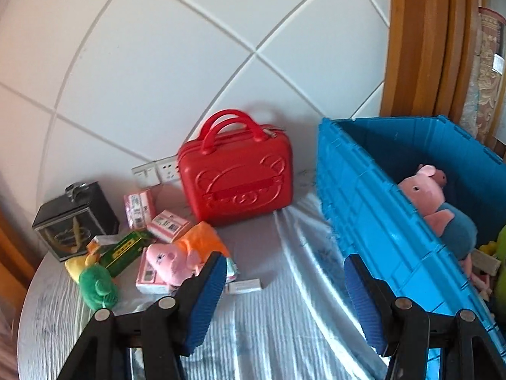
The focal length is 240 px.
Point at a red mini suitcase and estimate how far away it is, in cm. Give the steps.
Pixel: (236, 175)
Edge pixels: (181, 179), (291, 148)
Size in the image = √((291 - 181)² + (179 - 148)²) = 114 px
True size ≈ 27.9 cm
Depth = focal length × true size / size in the image = 240 × 27.9 / 114 = 58.7 cm
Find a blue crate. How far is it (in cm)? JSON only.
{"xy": [365, 157], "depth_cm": 36.4}
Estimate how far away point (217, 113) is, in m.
0.548
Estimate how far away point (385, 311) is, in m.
0.072
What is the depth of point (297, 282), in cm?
51.6
